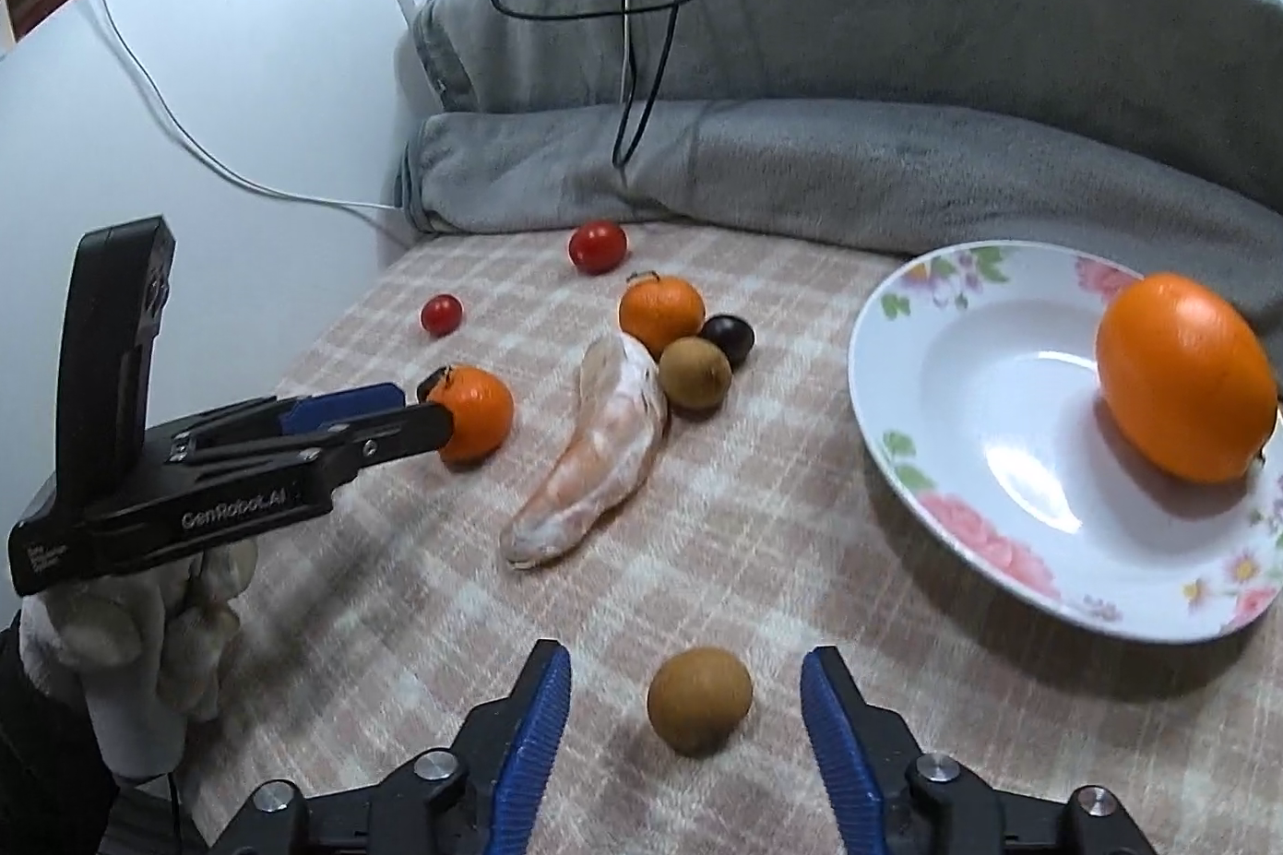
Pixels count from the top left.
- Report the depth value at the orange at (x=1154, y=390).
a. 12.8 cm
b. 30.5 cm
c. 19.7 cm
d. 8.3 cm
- a.
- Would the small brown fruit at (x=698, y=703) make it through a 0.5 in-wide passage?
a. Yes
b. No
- b.
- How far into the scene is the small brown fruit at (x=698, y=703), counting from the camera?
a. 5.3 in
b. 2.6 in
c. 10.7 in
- a.
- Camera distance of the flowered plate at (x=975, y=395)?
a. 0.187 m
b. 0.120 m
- a.
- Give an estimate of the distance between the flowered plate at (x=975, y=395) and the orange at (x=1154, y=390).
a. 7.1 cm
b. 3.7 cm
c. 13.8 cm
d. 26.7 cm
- a.
